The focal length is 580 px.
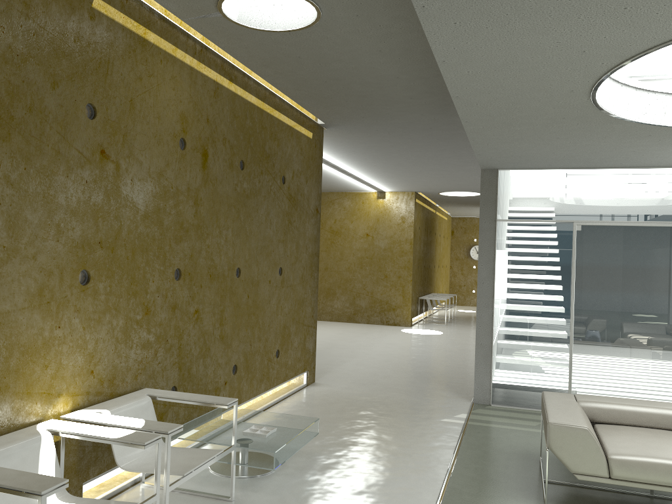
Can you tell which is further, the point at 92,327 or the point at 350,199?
the point at 350,199

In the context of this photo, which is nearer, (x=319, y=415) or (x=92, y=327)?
(x=92, y=327)

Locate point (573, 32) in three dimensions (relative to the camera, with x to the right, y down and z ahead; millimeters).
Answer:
(1102, -1017, 2697)

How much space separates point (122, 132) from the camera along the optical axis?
12.4ft

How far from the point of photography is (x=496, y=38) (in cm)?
280

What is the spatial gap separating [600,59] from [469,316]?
14891mm

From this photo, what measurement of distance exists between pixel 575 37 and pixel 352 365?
22.1 feet

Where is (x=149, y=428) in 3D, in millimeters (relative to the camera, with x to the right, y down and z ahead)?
(-999, 950, 3125)

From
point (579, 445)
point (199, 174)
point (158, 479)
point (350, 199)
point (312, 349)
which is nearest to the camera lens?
point (158, 479)

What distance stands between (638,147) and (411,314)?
9.38 meters

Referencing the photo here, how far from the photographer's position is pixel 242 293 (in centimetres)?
549

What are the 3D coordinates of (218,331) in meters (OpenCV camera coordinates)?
(-1.02, 0.69, 5.08)

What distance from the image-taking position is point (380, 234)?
14397 millimetres

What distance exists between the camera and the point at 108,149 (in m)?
3.66

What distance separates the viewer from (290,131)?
650cm

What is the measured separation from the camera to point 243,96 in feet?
17.7

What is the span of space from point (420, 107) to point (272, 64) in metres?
1.97

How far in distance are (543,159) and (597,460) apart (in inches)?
127

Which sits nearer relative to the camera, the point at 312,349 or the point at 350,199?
the point at 312,349

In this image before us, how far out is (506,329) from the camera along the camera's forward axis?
6.61m

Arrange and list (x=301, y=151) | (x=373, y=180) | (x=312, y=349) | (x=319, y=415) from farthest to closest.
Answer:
(x=373, y=180)
(x=312, y=349)
(x=301, y=151)
(x=319, y=415)

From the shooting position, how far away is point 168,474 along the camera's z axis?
10.2 ft

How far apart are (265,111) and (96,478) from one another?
145 inches
